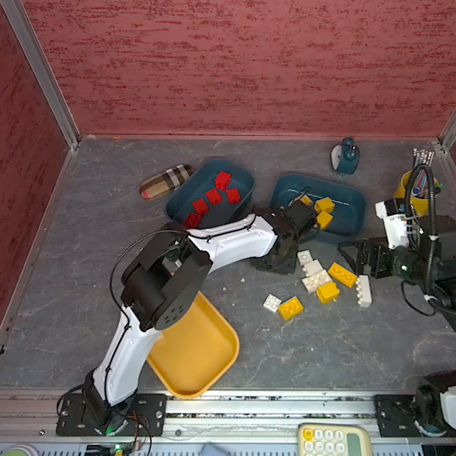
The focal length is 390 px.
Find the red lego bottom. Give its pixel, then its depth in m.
(223, 180), 1.110 m
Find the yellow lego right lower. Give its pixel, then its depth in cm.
(329, 292), 90.1 cm
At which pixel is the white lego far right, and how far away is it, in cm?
(362, 287), 90.5 cm
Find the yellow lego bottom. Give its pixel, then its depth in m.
(289, 309), 0.888 m
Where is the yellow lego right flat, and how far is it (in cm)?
(350, 279), 94.1 cm
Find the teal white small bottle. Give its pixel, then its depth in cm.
(345, 155), 110.2 cm
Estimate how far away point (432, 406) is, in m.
0.666
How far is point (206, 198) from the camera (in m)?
1.087
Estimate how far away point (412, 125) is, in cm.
125.5
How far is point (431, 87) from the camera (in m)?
1.137
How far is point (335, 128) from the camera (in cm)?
126.4
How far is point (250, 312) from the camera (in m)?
0.890
